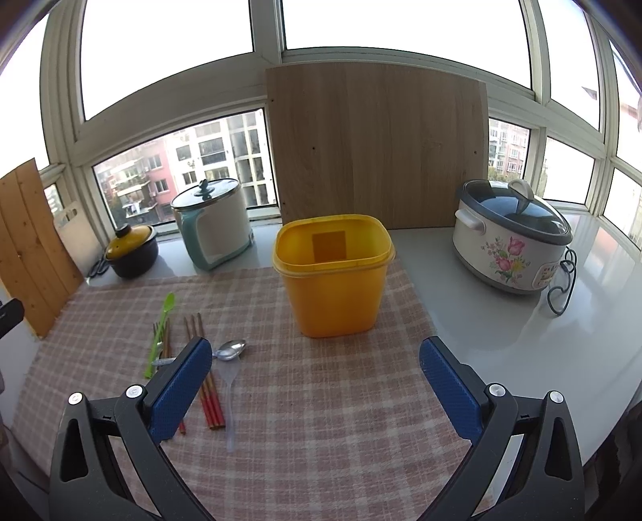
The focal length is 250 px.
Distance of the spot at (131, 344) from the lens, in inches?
13.6 inches

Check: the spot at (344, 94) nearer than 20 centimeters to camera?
No

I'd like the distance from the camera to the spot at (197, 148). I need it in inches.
22.6 inches

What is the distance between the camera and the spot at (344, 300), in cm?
29.4 centimeters

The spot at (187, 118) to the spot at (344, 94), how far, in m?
0.384 meters

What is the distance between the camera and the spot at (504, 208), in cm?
40.3 centimeters

